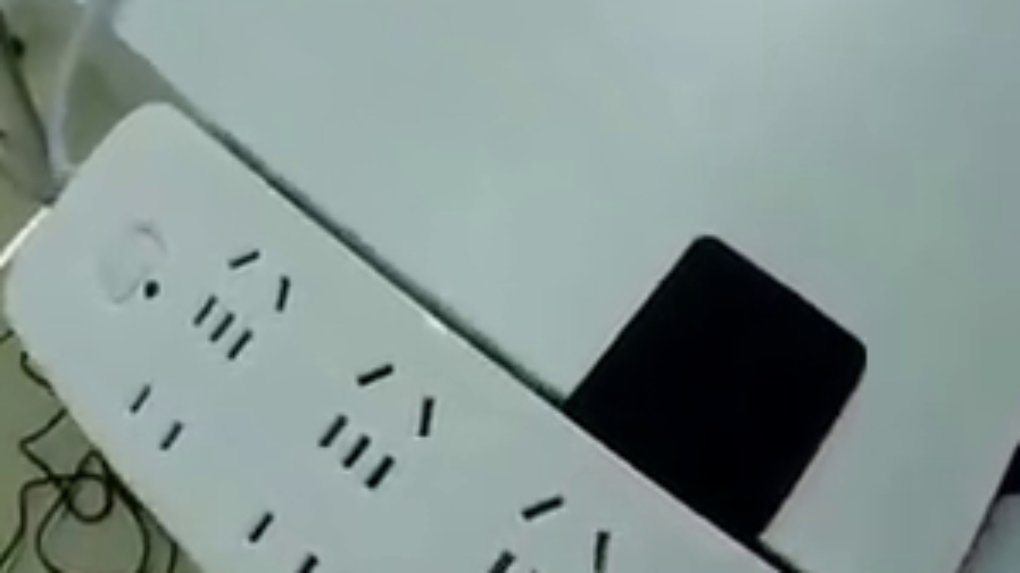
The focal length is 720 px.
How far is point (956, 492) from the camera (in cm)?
15.1
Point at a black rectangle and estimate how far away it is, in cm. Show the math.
Position in the image: (724, 387)
Opposite edges: (632, 320), (818, 453)
Span in the image = sqrt((818 - 632)^2 + (453 - 320)^2) = 229 px
Actual span: about 5.1 cm
Distance from the camera = focal length * actual span / span in the image = 720 * 5.1 / 229 = 16.0 cm
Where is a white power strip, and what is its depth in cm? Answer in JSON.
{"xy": [353, 472], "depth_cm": 13.2}
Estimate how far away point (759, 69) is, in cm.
18.8
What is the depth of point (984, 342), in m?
0.165
